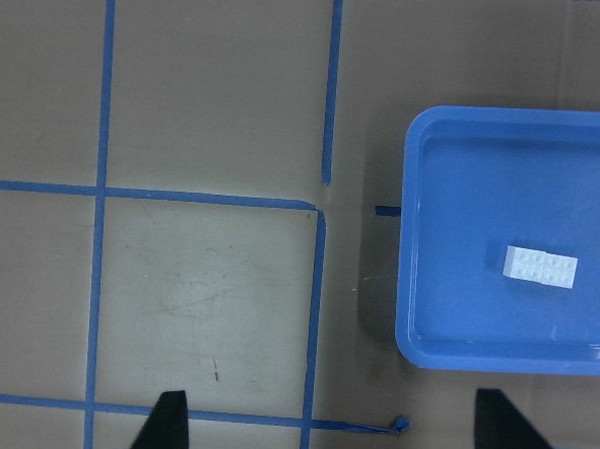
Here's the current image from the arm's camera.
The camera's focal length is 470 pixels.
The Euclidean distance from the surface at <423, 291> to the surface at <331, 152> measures 17.9 cm.
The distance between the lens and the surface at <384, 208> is 50.3 cm.
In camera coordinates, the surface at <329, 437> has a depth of 51.8 cm.
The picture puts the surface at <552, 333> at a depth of 50.4 cm.
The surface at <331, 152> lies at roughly 50.1 cm from the camera.
